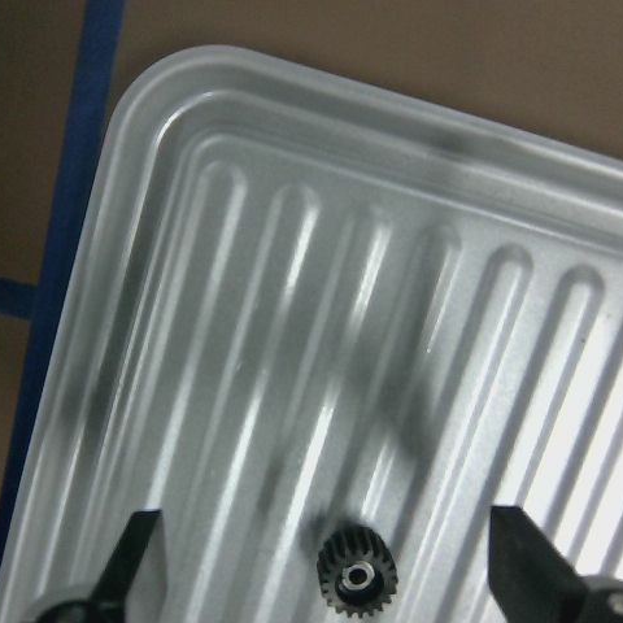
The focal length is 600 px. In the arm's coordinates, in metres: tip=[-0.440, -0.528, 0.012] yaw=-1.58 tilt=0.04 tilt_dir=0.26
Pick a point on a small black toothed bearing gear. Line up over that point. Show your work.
Small black toothed bearing gear: at (356, 565)
Going straight down, the gripper lands at: (321, 509)
Error right in the image ≈ 0.009 m
Error up in the image ≈ -0.013 m
Image right, in the arm's axes = (cos(yaw), sin(yaw)) = (cos(-1.58), sin(-1.58)) = (-0.009, -1.000)
Image up, in the arm's axes = (-sin(yaw), cos(yaw)) = (1.000, -0.009)
Move = error right × image right + error up × image up = 0.009 × (-0.009, -1.000) + (-0.013) × (1.000, -0.009) = (-0.013, -0.009) m
Goal = tip + move = (-0.440, -0.528) + (-0.013, -0.009) = (-0.453, -0.537) m
Length of the move = √((-0.013)² + (-0.009)²) = 0.016 m
Lined up before moving (within 0.02 m)? 0.016 < 0.02, so yes
